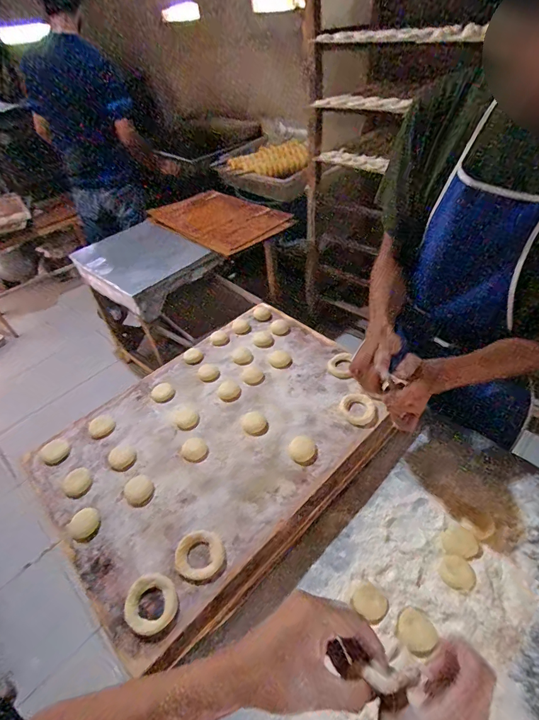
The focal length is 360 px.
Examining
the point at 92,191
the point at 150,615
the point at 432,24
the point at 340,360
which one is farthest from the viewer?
the point at 92,191

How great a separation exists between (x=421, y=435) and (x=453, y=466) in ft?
0.24

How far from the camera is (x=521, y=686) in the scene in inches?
16.87

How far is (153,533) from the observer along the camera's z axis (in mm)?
536

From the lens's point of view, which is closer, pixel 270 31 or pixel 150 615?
pixel 150 615

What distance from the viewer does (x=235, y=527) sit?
1.749 ft

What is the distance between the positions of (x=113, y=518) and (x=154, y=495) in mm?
67

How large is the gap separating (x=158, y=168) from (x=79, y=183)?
42.6 centimetres

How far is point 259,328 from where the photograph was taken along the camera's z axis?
0.86 metres

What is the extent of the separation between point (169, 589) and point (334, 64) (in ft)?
5.80

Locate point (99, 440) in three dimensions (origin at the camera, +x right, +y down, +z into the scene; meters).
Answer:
(-0.312, 0.148, 0.668)

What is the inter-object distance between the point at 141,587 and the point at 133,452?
22.4 centimetres

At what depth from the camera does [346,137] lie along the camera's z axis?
1623mm

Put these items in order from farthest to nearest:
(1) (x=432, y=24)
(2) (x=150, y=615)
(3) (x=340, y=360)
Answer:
(1) (x=432, y=24)
(3) (x=340, y=360)
(2) (x=150, y=615)

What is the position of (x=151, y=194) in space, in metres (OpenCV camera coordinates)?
(-0.637, -0.892, 1.962)

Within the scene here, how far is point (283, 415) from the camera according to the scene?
0.67 metres

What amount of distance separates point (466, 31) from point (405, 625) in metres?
1.62

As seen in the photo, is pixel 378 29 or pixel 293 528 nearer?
pixel 293 528

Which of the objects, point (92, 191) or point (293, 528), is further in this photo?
point (92, 191)

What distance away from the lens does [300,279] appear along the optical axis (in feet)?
6.61

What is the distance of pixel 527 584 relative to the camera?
0.50m

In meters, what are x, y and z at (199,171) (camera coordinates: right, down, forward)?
(-0.405, -1.083, 2.095)

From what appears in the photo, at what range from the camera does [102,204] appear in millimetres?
2106
